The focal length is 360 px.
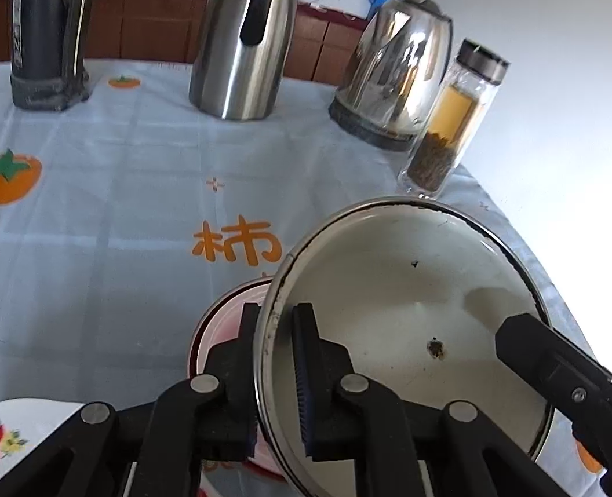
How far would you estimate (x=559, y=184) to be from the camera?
1343 mm

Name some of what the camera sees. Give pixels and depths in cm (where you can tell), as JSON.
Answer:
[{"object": "glass tea bottle", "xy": [455, 124]}, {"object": "steel kettle", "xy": [397, 72], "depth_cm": 48.1}, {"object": "dark thermos", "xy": [53, 8], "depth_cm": 27.3}, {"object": "steel carafe", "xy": [250, 32], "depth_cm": 34.8}, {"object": "cream enamel bowl", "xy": [403, 304], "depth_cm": 13.2}, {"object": "table", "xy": [38, 240], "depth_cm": 23.9}]

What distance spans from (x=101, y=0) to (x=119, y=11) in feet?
0.45

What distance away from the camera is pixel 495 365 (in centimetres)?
11.8

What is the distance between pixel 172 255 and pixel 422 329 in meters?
0.22

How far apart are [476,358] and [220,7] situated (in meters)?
0.46

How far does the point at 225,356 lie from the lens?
0.09 m

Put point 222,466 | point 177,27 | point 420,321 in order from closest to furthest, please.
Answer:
point 420,321 < point 222,466 < point 177,27

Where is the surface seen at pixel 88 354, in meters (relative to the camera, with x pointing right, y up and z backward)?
(-0.143, -0.074, -0.199)

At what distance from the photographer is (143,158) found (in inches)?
13.88

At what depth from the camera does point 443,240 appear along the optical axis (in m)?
0.13

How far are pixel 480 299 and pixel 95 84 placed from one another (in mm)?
572

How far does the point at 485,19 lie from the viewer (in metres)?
1.63

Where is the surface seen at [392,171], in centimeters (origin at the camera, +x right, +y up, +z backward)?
(12.4, 10.8, -49.1)

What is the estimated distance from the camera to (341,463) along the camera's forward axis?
0.311ft

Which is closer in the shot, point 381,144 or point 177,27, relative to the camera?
point 381,144

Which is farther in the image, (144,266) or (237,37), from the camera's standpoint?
(237,37)

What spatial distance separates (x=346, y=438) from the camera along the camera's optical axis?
0.222ft
